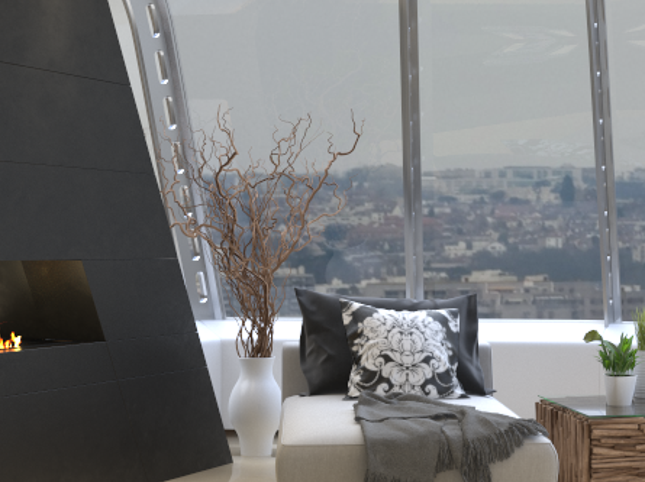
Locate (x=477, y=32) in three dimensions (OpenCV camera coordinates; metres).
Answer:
(0.97, -1.30, 7.98)

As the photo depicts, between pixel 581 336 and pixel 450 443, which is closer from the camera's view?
pixel 450 443

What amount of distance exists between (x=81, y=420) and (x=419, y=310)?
1874mm

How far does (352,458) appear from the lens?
5252 mm

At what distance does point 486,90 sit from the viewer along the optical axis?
8.08 m

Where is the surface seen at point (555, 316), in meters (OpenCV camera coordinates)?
(1.54, 0.50, 8.44)

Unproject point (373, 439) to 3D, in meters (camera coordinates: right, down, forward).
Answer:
(0.21, 0.80, 5.22)

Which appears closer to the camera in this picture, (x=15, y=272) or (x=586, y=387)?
(x=15, y=272)

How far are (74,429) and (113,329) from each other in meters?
0.54

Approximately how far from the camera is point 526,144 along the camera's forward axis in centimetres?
814

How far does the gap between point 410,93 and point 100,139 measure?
2480 mm

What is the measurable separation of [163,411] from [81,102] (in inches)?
66.2

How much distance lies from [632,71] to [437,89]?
1221 millimetres

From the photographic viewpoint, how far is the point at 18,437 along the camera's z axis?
5.76 m

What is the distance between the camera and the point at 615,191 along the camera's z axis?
8.10 metres

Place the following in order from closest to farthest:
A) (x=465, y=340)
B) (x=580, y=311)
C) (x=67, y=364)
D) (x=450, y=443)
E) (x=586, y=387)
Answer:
(x=450, y=443), (x=67, y=364), (x=465, y=340), (x=586, y=387), (x=580, y=311)

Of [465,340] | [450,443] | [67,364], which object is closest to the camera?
[450,443]

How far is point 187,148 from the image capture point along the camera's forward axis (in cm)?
847

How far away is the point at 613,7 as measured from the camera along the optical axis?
775 centimetres

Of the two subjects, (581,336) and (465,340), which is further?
(581,336)

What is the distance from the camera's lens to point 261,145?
27.6 feet

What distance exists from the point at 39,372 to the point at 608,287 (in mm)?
3818

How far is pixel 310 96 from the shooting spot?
8.27m
